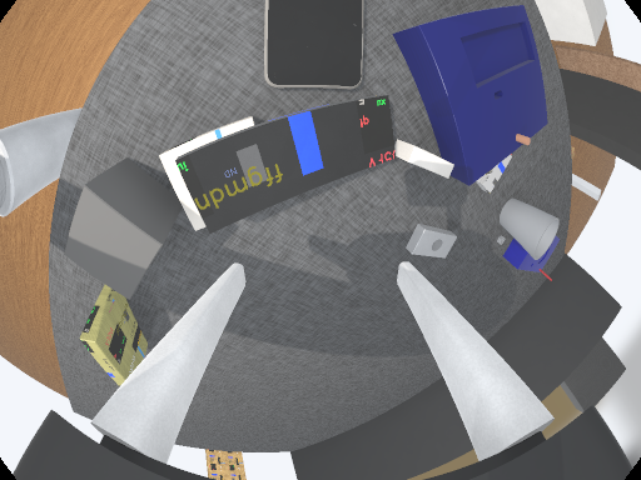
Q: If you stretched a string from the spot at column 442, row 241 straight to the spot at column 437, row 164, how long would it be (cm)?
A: 11.0
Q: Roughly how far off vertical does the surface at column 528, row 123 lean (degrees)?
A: 90
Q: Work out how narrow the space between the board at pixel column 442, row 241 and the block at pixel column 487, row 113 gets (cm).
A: 6.3
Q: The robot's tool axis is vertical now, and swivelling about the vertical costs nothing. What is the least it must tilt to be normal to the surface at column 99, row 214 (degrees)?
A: 0
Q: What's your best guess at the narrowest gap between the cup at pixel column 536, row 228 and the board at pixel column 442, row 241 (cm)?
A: 10.5
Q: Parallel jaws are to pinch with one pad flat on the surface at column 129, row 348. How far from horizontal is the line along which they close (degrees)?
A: 0
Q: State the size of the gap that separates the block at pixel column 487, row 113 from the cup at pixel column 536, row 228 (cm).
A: 10.6
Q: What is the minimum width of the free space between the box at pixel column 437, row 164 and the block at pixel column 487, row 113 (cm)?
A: 0.6
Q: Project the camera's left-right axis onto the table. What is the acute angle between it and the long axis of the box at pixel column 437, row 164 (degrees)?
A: 17
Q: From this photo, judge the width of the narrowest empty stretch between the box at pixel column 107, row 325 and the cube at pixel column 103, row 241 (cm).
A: 6.6
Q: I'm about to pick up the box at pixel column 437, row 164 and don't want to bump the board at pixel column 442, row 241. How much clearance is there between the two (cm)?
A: 6.2
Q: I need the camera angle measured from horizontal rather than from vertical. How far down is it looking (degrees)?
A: 54
